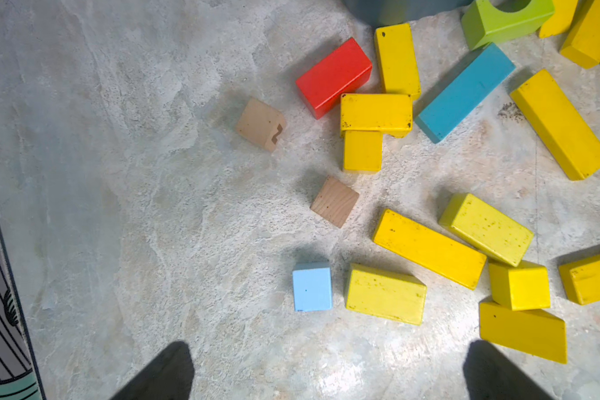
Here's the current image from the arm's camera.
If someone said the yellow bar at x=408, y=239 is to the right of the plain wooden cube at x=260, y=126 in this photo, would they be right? Yes.
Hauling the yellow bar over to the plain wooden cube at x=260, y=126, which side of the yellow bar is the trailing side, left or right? Right.
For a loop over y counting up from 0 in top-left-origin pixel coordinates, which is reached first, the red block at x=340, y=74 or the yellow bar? The red block.
